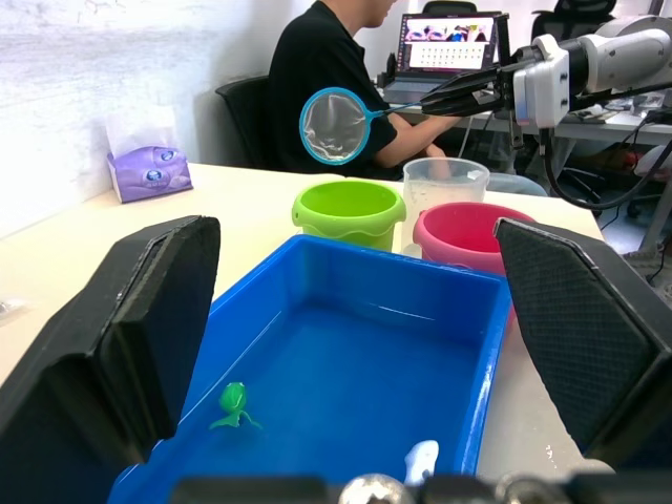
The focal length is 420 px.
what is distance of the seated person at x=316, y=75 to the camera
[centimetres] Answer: around 102.5 cm
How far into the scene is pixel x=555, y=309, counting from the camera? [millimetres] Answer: around 76 mm
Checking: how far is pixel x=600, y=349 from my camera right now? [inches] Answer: around 2.6 in
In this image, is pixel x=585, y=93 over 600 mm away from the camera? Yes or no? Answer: no
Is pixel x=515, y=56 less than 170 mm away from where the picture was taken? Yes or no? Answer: no
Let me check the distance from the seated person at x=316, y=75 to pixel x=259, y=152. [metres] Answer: around 0.262 m
